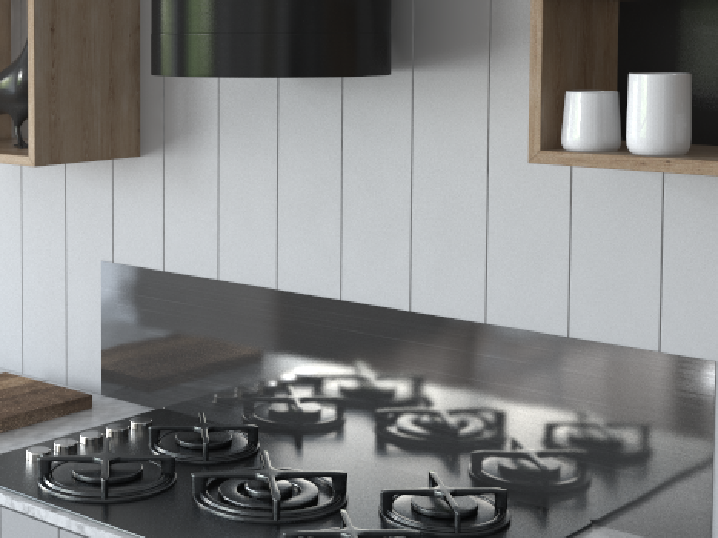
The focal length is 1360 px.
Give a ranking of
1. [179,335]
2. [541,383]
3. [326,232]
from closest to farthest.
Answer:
[541,383] < [326,232] < [179,335]

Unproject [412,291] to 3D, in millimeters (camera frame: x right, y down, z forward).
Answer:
(94, 38, 2482)

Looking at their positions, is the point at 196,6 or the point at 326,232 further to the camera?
the point at 326,232

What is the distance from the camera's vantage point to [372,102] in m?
2.48

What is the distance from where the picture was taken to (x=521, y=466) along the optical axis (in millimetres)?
2399

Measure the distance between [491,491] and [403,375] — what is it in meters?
0.28

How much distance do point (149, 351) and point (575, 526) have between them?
1006 millimetres

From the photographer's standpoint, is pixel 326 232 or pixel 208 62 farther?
pixel 326 232

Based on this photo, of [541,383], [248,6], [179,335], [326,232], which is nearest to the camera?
[248,6]

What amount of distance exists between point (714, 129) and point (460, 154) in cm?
44

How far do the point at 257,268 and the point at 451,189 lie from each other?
1.56 feet

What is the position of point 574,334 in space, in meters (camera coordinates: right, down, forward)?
(0.35, 0.10, 2.31)

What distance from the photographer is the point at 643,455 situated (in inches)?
89.3

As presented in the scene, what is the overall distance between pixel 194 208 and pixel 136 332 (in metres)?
0.33

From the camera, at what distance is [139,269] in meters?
2.88

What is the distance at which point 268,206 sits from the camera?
8.70 ft

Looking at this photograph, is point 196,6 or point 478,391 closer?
point 196,6

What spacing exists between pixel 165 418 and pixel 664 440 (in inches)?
40.9

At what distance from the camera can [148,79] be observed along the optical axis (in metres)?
2.80

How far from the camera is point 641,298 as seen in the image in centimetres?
223

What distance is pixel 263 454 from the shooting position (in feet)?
8.11

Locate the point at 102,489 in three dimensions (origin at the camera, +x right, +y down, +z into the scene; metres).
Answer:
(-0.43, 0.37, 2.31)

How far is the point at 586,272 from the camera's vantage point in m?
2.28
